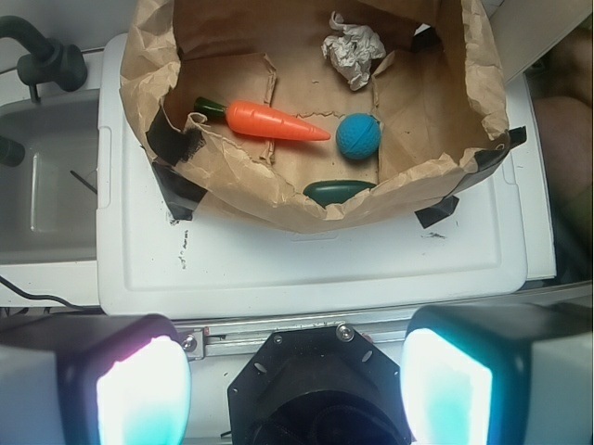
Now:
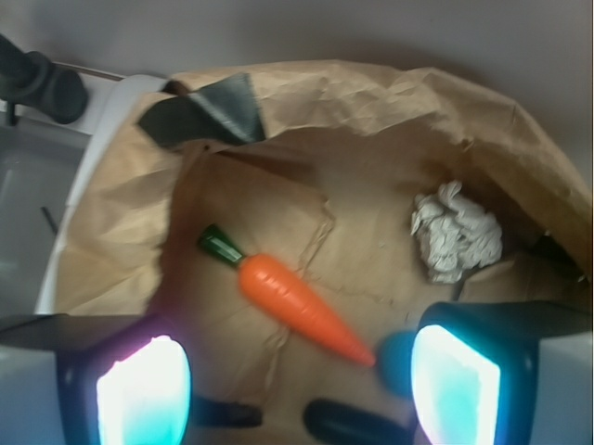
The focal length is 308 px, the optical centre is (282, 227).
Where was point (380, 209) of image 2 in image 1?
[305, 59]
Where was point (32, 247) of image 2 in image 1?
[72, 185]
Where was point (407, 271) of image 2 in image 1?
[336, 91]
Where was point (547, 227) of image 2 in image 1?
[388, 6]
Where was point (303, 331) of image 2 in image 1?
[277, 137]
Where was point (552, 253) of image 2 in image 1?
[419, 41]
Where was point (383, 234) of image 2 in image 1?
[313, 73]
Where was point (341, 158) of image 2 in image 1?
[268, 33]
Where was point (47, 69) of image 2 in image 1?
[57, 48]
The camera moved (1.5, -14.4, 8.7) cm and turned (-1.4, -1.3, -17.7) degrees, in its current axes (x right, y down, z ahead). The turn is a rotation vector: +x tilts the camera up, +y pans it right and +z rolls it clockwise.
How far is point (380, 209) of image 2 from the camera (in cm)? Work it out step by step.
Match in image 1: (305, 59)
Lens distortion: small
Corrected for the turn = (305, 59) rotated by (1.4, 1.3, 17.7) degrees = (364, 65)
Disparity in y = 65 − 209 = -144 px
Pixels from centre = 65 − 227 = -162 px
Depth = (focal length × move down − pixels from centre × move ahead) / disparity = (308 × (-14.4) − (-162) × 8.7) / (-144) = (-4435.2 − (-1409.4)) / (-144) = -3025.8 / (-144) = 21.0 cm
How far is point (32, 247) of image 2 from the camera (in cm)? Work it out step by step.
Match in image 1: (72, 185)
Lens distortion: too large to triangulate
Depth by eye ≈ 25.6 cm
